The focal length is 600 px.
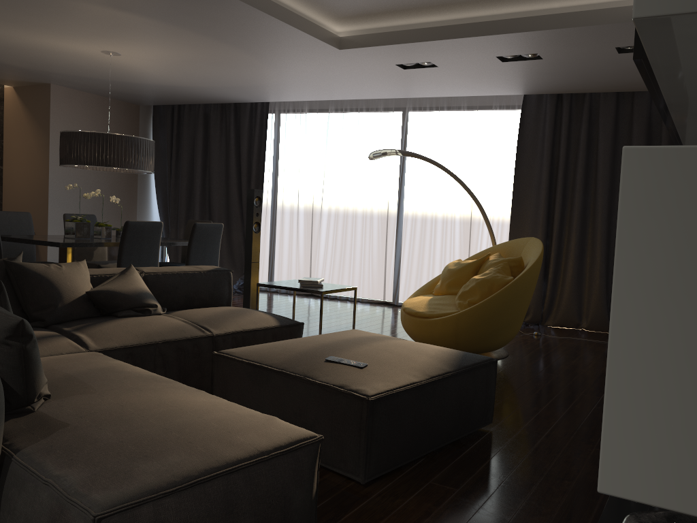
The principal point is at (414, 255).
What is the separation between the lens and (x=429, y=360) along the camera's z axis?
293 centimetres

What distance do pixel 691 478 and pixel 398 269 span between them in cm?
736

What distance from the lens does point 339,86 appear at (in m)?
6.49

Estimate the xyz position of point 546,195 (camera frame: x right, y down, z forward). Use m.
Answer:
(1.43, -0.64, 6.45)

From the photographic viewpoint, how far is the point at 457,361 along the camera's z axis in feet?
9.85

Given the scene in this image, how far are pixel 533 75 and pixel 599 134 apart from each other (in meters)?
1.12

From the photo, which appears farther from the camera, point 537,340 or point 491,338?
point 537,340

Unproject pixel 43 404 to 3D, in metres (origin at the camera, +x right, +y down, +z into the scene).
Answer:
(-1.22, 0.49, 1.96)

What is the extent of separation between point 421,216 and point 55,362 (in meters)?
5.27

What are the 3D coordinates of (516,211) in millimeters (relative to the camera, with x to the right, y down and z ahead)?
(1126, -487, 6610)

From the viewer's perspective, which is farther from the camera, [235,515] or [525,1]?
[525,1]

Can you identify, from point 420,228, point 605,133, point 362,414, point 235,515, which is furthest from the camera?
point 420,228

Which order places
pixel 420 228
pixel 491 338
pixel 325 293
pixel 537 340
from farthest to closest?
pixel 420 228 → pixel 537 340 → pixel 491 338 → pixel 325 293

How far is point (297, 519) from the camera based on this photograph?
1.83m

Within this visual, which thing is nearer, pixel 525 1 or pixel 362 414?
pixel 362 414

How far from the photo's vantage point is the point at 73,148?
529 centimetres

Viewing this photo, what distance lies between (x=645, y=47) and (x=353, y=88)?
661 centimetres

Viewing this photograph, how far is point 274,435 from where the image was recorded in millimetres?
1869

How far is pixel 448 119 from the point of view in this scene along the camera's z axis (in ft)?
23.9

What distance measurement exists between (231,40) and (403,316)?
8.89 feet

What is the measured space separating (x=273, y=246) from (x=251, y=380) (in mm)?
5583

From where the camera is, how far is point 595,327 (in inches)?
254

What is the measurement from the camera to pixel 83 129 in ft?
25.2
